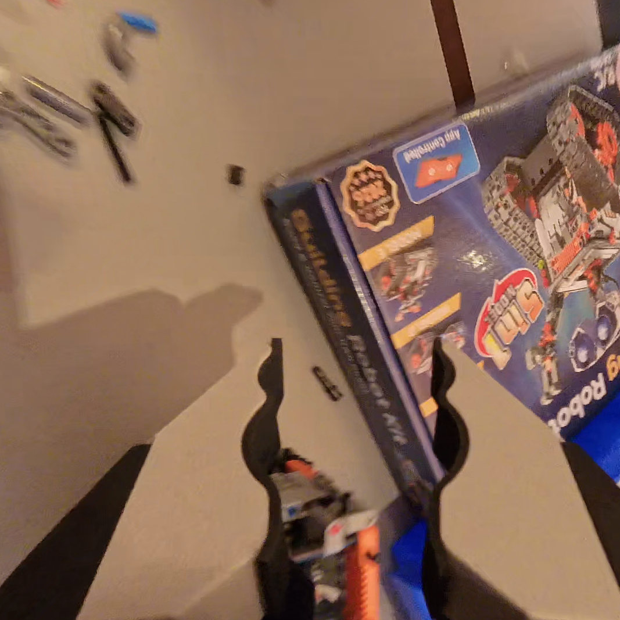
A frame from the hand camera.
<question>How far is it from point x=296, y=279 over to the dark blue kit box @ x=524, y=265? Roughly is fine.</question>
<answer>136 millimeters</answer>
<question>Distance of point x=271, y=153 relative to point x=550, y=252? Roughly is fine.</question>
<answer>176 millimeters</answer>
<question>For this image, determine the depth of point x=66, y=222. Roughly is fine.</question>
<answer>233 millimeters</answer>
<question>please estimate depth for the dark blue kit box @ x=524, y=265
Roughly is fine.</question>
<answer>275 millimeters</answer>
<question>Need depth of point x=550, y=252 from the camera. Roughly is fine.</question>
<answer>285 millimeters</answer>
